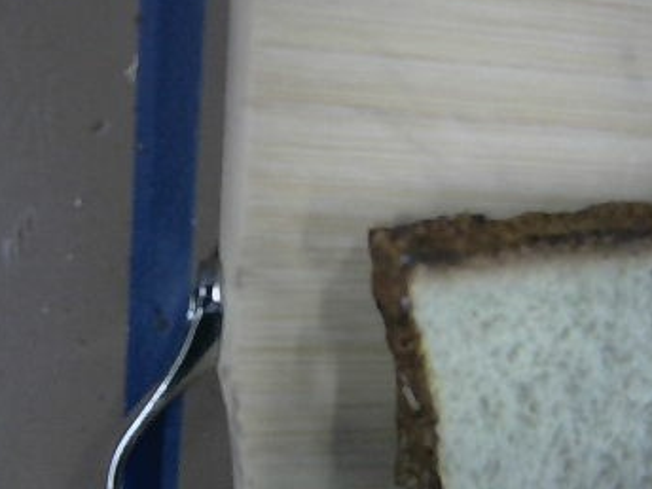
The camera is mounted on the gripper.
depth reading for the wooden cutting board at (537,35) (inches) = 5.4
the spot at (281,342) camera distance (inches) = 5.6
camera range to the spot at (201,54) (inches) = 5.6
